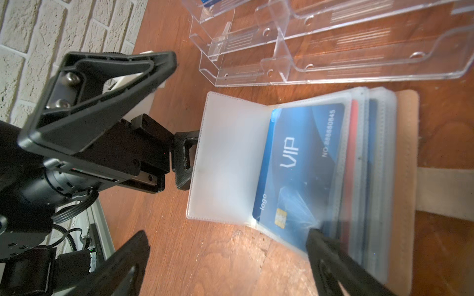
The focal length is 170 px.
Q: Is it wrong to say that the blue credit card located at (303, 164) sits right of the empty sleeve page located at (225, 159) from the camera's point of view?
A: No
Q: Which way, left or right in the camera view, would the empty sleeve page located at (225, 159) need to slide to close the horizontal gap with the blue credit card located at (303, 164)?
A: Right
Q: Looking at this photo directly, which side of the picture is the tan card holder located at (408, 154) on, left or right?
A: Right
